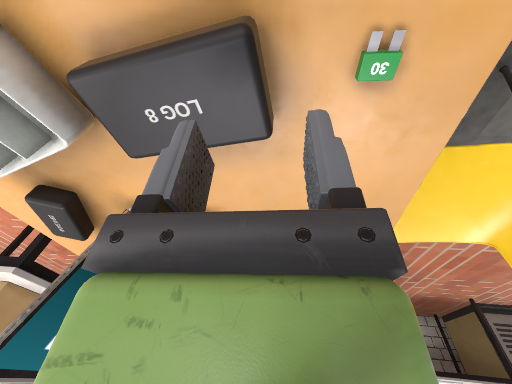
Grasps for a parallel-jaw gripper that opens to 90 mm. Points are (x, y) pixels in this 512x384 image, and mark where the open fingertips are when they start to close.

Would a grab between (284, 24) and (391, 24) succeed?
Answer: No

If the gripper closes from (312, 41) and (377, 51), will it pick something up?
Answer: No

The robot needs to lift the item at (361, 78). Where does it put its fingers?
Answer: [[346, 55], [413, 56]]

